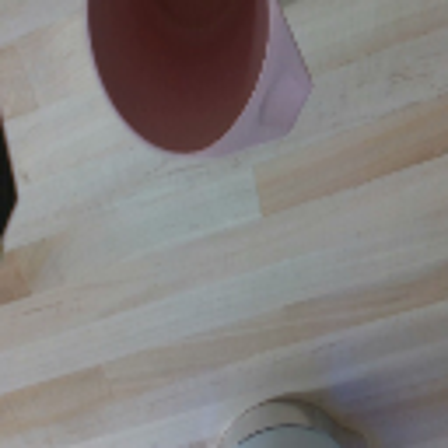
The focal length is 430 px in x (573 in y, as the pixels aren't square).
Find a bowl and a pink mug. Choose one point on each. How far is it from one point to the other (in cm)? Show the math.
Bowl: at (278, 425), depth: about 37.8 cm
Pink mug: at (190, 71), depth: about 24.6 cm
Offset across the image: about 20.7 cm
Depth offset = 37.8 - 24.6 = 13.2 cm
Distance = sqrt(offset across the image^2 + depth offset^2) = sqrt(20.7^2 + 13.2^2) = 24.6 cm
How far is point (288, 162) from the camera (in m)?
0.30
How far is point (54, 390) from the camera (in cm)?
39.6
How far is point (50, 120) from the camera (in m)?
0.29
